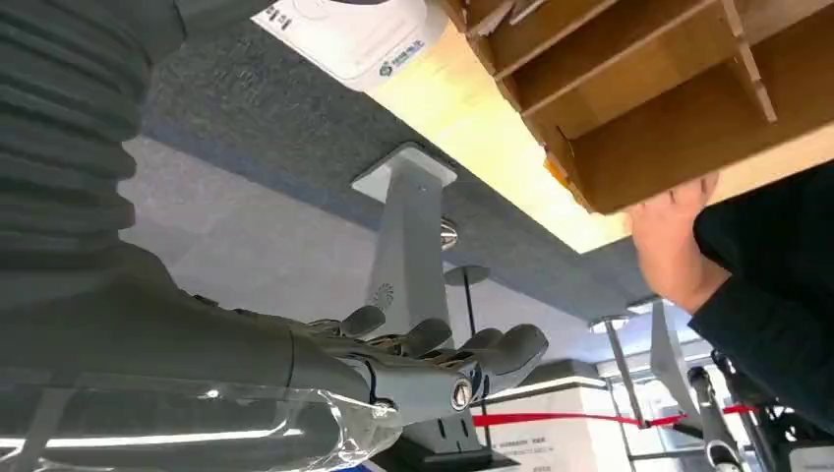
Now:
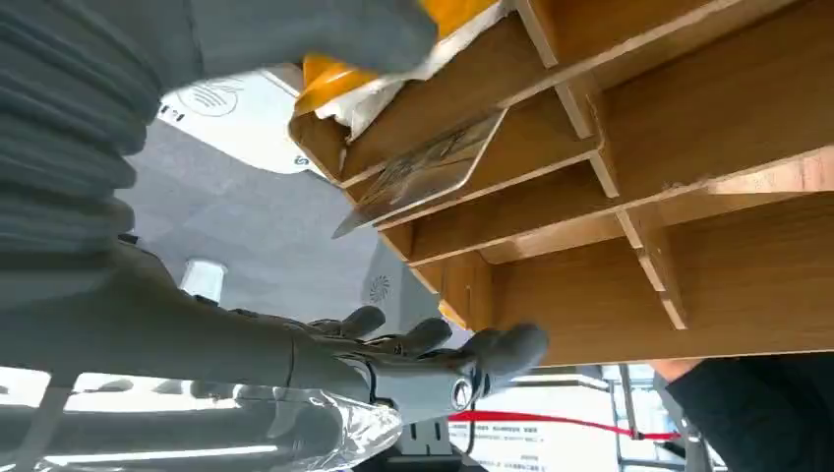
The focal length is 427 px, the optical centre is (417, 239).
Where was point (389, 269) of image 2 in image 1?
[392, 276]
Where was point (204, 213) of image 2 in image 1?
[187, 255]
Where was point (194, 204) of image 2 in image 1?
[177, 246]
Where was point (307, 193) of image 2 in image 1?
[294, 218]
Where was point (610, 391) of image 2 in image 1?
[609, 389]
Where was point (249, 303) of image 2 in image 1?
hidden
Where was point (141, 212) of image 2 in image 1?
hidden
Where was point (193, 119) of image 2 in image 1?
[296, 23]
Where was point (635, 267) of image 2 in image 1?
[711, 96]
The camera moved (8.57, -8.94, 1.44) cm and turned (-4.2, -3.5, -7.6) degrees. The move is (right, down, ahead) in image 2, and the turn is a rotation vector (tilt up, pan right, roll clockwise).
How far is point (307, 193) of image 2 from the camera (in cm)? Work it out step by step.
Match in image 1: (294, 218)
Lens distortion: small
Without the rotation = (294, 218) rotated by (4.2, 3.5, 7.6) degrees = (327, 173)
Disparity in x = 327 - 307 = 20 px
Pixels from centre = 327 - 417 = -90 px
Depth = (focal length * move right - pixels from centre * move ahead) / disparity = (427 * 8.57 - (-90) * 1.44) / 20 = (3659.39 - (-129.6)) / 20 = 3788.99 / 20 = 189.4 cm
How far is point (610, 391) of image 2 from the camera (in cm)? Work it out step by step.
Match in image 1: (609, 389)
Lens distortion: small
Without the rotation = (609, 389) rotated by (4.2, 3.5, 7.6) degrees = (616, 384)
Disparity in y = 384 - 391 = -7 px, too small to triangulate
Depth by eye: about 544.9 cm
